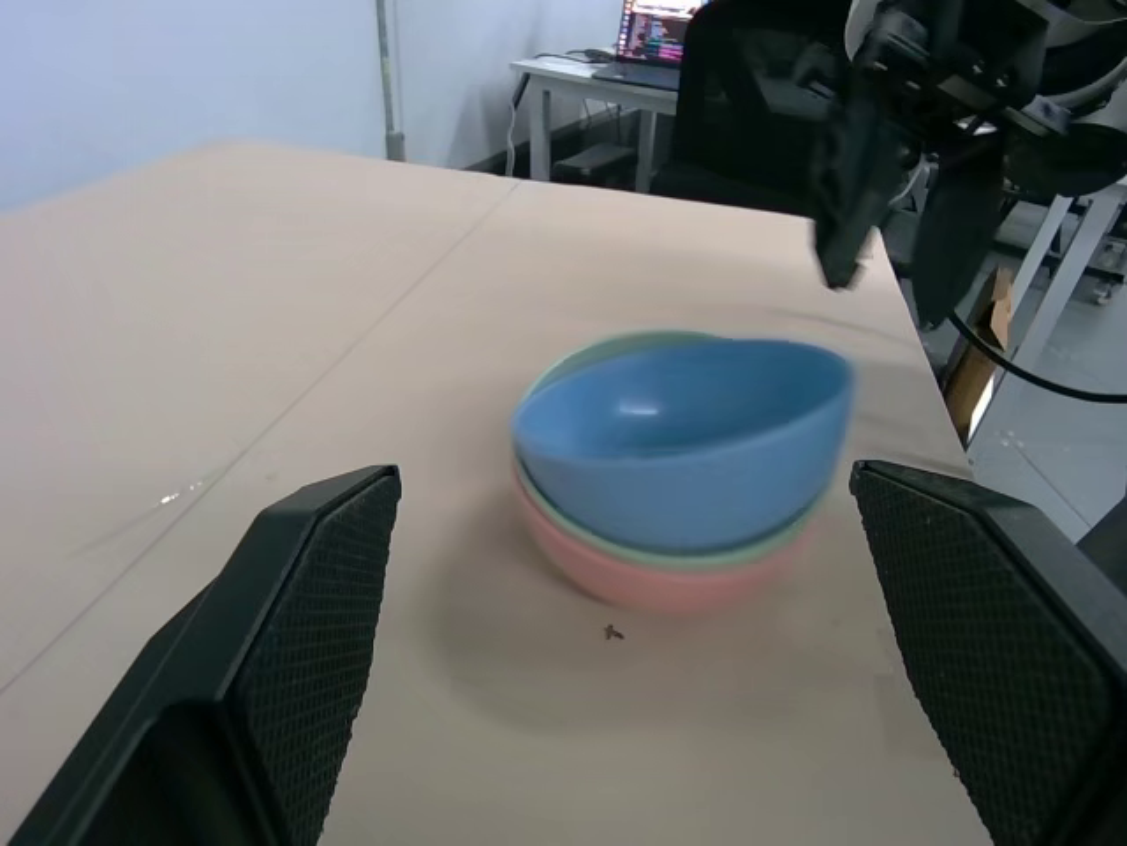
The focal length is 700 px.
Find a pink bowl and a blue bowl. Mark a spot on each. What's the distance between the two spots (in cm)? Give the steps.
Pink bowl: at (691, 586), depth ≈ 26.3 cm
Blue bowl: at (636, 418), depth ≈ 33.2 cm
Offset in the image plane ≈ 6.6 cm
Depth offset = 33.2 - 26.3 = 6.9 cm
Distance = √(offset in the image plane² + depth offset²) = √(6.6² + 6.9²) = 9.5 cm
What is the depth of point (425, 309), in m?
0.517
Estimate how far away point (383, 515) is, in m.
0.096
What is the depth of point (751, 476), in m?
0.233
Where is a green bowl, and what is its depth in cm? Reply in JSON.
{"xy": [742, 556], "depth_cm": 25.7}
